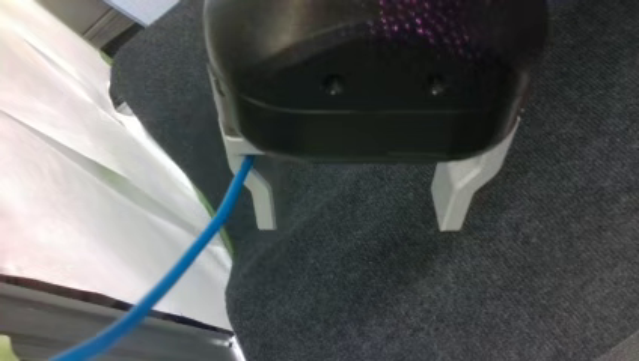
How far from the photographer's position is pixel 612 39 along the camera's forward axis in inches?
19.25

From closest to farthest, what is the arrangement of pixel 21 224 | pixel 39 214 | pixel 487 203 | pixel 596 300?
1. pixel 21 224
2. pixel 39 214
3. pixel 596 300
4. pixel 487 203

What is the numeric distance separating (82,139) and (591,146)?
0.567 m

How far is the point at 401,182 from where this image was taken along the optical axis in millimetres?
533

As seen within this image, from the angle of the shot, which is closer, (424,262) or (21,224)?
(21,224)

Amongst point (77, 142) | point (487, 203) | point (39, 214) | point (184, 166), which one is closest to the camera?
point (39, 214)

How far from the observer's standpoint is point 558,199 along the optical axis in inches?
18.20

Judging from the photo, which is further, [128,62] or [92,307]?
[128,62]

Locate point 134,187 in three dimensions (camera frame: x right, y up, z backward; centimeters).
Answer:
(-23.2, 0.9, -56.1)

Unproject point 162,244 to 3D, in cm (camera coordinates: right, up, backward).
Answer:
(-19.3, -5.9, -54.3)

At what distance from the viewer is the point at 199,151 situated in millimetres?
796

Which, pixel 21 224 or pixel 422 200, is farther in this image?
pixel 422 200

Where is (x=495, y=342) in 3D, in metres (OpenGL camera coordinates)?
(0.165, -0.143, -0.446)

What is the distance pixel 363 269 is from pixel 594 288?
225mm

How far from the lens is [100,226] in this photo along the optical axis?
446mm

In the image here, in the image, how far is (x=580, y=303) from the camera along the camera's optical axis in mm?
429

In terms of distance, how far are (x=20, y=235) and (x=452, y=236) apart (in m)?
0.393

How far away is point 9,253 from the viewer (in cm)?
31.8

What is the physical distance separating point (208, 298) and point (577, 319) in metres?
0.390

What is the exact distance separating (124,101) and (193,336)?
52.7 cm

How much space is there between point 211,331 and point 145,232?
13.8 cm

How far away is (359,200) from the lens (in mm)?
553

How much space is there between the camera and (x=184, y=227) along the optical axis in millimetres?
639
